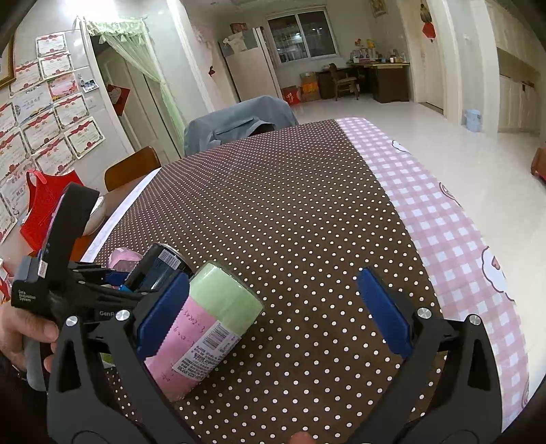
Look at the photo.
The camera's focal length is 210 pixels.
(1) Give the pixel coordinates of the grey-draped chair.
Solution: 239,120
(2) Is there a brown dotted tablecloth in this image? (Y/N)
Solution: Y
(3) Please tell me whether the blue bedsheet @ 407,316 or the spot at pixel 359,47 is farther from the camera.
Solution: This photo doesn't show any blue bedsheet.
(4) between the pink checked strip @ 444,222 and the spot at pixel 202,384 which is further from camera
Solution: The farther one is the pink checked strip @ 444,222.
